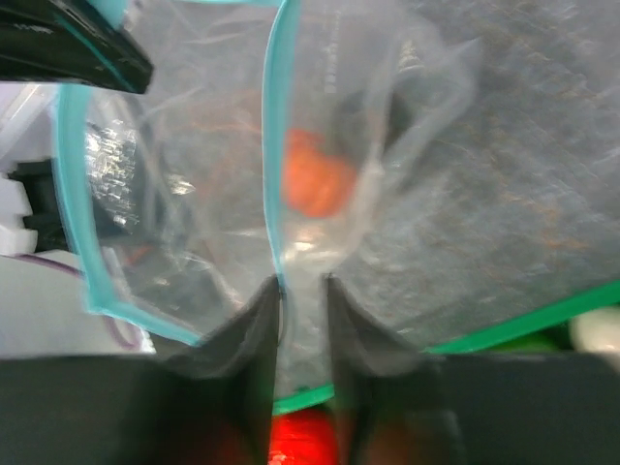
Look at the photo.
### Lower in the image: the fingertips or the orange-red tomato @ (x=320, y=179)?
the fingertips

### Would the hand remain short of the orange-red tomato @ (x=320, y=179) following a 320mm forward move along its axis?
no

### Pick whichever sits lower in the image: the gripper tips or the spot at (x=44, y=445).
the spot at (x=44, y=445)

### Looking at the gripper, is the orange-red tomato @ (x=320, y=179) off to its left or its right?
right

